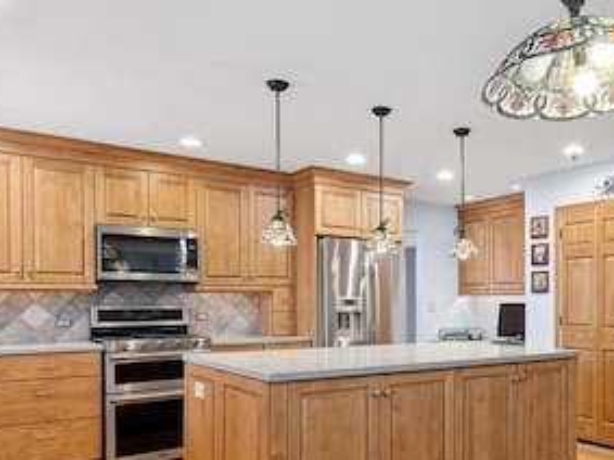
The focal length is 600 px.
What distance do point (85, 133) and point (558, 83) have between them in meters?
3.65

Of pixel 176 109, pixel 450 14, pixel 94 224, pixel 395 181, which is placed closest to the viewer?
pixel 450 14

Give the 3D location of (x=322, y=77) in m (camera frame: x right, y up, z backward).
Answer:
(0.11, 0.79, -3.34)

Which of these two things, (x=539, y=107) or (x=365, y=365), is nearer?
(x=539, y=107)

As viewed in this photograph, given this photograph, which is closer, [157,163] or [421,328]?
[157,163]

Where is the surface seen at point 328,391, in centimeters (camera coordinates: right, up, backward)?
(11, -73, -266)

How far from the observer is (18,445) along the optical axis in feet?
13.5

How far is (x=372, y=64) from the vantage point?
314 centimetres

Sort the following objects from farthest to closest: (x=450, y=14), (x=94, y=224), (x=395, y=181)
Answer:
1. (x=395, y=181)
2. (x=94, y=224)
3. (x=450, y=14)

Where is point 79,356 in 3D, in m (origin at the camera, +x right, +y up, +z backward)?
(-1.52, -0.89, -4.35)

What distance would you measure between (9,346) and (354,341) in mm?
2607

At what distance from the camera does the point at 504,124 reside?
13.2ft

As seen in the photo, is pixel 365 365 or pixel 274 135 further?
pixel 274 135

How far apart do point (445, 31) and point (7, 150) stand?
10.9 ft

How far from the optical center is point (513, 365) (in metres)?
3.21

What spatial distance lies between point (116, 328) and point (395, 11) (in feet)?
11.2

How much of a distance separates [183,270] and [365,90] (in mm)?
2280

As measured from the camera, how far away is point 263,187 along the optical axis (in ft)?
18.3

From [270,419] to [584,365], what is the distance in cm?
337

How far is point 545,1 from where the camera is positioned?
2391mm

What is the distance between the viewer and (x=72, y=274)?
4.75m

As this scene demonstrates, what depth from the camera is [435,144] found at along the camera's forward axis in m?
4.57

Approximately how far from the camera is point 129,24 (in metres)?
2.88
